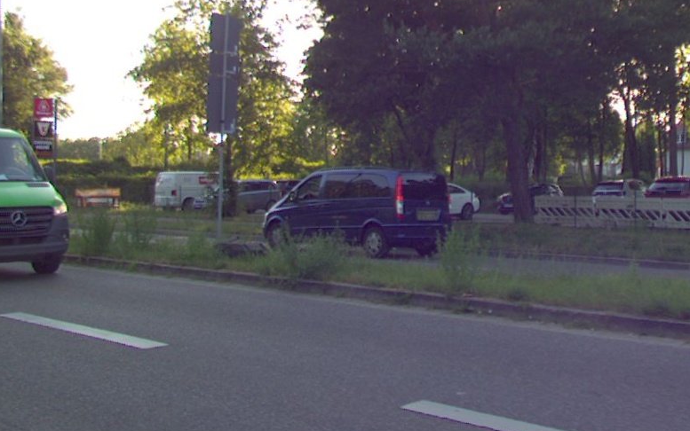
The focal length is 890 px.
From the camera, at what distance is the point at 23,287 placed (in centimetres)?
1325

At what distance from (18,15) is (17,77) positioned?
23.1 ft

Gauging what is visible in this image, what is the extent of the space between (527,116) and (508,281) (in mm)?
10875

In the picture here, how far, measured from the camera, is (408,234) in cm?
1803

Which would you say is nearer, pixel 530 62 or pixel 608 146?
pixel 530 62

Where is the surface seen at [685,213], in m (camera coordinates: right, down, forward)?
(9.65, -0.05, 24.34)

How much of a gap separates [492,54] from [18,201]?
10.2m

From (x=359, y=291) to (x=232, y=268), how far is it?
9.36 feet

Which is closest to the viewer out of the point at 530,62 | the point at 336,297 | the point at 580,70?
the point at 336,297

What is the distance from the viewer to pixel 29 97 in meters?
56.1

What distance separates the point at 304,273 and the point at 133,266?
4.22 m

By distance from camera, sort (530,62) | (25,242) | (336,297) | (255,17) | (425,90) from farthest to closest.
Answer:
(255,17)
(425,90)
(530,62)
(25,242)
(336,297)

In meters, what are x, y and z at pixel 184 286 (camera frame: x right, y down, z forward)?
(-2.20, 0.96, 12.77)

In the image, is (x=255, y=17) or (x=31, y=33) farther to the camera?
(x=31, y=33)

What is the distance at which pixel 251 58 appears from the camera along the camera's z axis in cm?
3830

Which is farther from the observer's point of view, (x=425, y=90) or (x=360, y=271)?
(x=425, y=90)

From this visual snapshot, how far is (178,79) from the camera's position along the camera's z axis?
36249 mm

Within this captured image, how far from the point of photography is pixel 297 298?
11.2 metres

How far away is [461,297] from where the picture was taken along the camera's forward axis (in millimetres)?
9618

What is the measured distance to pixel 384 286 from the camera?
1061cm

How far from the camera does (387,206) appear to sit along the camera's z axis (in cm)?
1825

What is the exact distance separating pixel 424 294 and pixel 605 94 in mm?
12535

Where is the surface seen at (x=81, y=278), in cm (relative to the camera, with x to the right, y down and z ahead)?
(-402, 93, 1427)
